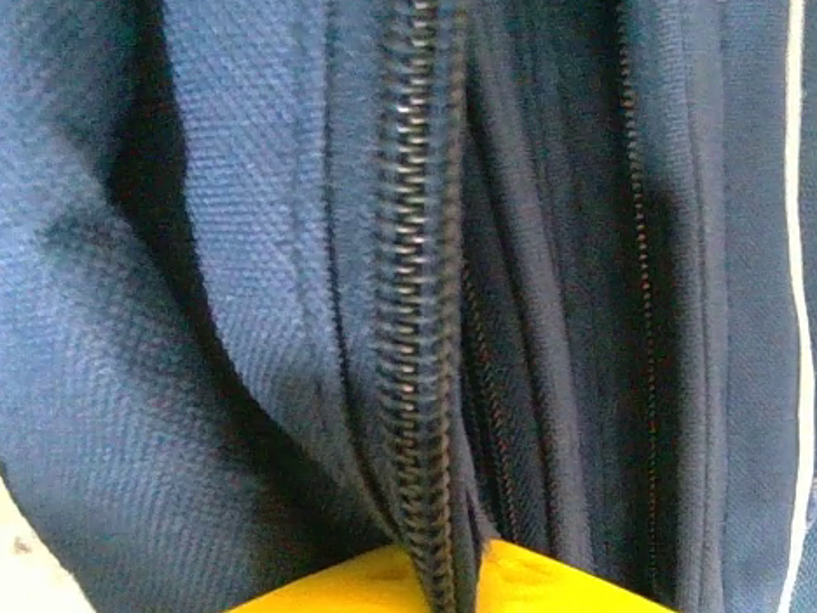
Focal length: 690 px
Input: The large navy blue fabric backpack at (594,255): nearer than 5 inches to the end effector's fingertips?
Output: Yes
